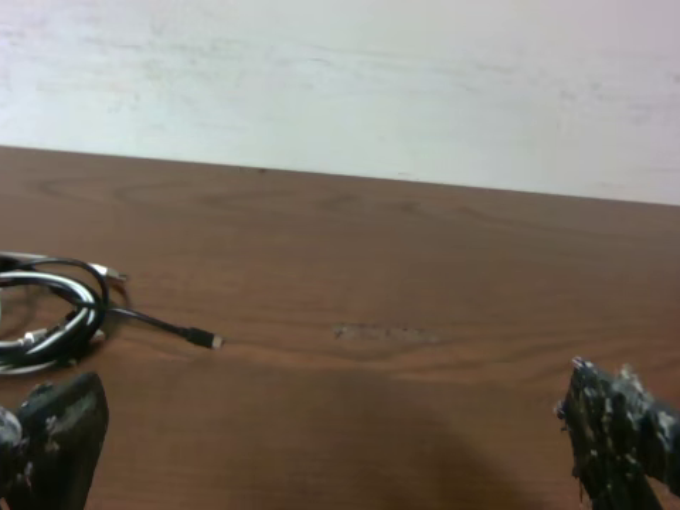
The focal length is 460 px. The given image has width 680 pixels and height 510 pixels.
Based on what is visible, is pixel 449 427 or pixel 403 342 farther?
pixel 403 342

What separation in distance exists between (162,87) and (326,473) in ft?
1.612

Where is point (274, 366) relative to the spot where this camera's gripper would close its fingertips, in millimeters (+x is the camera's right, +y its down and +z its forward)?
(-43, 44, 228)

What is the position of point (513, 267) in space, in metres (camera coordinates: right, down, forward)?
(0.173, 0.012, 0.465)

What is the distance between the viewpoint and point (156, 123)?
0.580m

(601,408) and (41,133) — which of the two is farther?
(41,133)

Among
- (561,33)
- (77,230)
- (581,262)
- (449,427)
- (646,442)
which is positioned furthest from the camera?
(561,33)

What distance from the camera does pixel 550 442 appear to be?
0.292 metres

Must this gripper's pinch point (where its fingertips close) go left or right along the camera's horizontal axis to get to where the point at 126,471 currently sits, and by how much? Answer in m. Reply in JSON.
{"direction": "left", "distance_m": 0.114}

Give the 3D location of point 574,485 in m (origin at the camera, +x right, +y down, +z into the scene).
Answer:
(0.136, 0.134, 0.269)

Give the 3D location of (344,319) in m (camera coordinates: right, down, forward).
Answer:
(0.004, 0.052, 0.372)

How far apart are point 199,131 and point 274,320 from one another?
0.333 meters

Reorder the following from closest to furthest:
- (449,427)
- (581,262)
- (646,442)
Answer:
1. (646,442)
2. (449,427)
3. (581,262)

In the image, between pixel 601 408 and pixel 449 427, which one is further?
pixel 449 427

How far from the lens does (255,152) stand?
60.0cm

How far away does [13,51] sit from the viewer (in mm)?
534

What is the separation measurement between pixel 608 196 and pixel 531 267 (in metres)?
0.255

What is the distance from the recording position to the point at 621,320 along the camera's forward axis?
16.04 inches

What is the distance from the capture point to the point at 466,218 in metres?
0.544

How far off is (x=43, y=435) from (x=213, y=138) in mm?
562

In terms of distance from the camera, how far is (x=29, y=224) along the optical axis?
0.443 metres

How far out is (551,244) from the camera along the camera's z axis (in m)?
0.513

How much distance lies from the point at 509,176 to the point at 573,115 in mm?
103

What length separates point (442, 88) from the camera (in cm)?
55.8

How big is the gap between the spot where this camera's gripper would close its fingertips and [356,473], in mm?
190

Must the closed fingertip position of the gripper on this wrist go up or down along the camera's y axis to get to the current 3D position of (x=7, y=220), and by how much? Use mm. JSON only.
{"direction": "up", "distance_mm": 69}

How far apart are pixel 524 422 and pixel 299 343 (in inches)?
6.39
